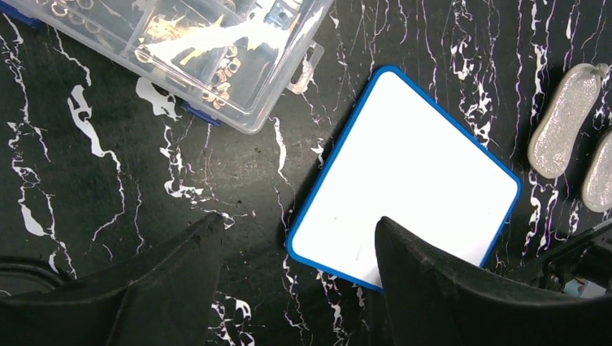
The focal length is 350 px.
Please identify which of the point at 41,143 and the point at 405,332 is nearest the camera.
the point at 405,332

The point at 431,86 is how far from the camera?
around 37.5 centimeters

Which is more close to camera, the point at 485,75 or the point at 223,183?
the point at 223,183

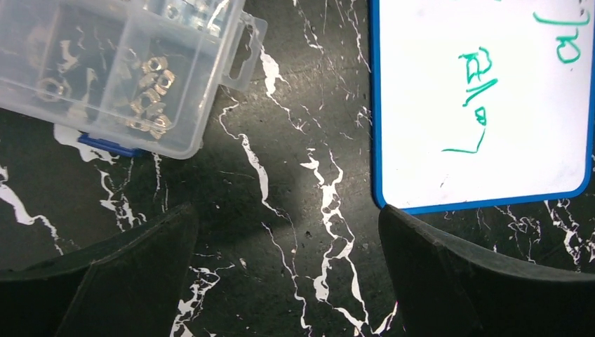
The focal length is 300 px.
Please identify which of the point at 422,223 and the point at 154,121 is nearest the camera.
the point at 422,223

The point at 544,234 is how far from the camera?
around 27.2 centimeters

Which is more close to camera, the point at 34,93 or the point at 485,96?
the point at 34,93

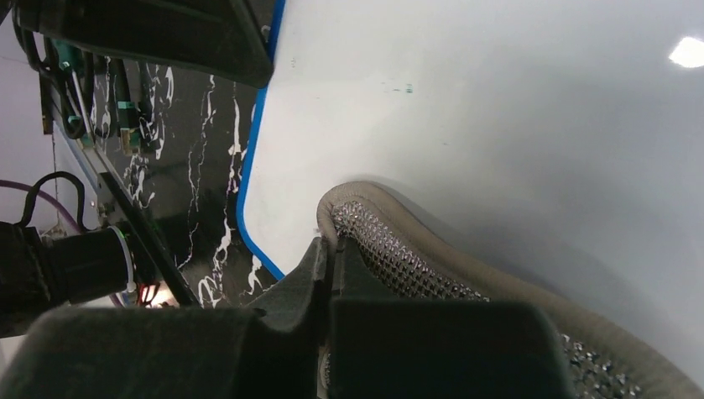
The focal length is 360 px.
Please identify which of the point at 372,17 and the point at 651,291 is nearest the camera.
the point at 651,291

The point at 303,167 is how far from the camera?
around 17.0 centimeters

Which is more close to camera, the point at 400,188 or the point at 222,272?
the point at 400,188

